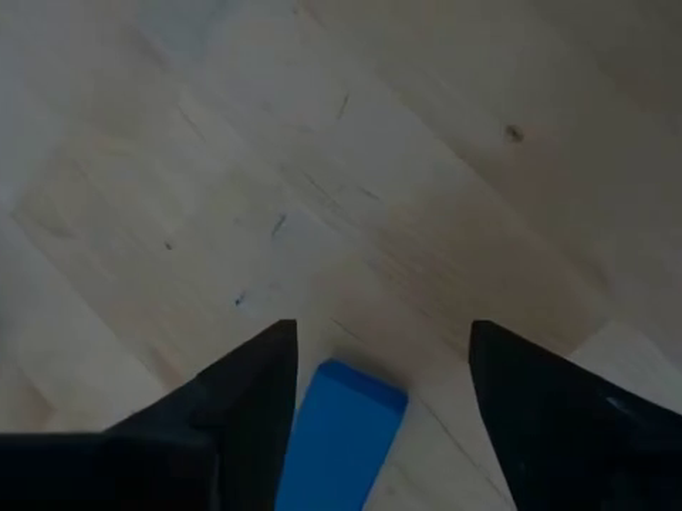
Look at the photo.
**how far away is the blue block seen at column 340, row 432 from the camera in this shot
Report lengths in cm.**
13.7 centimeters

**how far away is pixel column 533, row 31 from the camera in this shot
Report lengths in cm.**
12.9 centimeters

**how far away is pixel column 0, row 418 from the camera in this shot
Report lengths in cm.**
18.5 centimeters

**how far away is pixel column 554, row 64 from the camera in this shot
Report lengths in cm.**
12.8 centimeters

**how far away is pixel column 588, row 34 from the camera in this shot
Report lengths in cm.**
12.6 centimeters

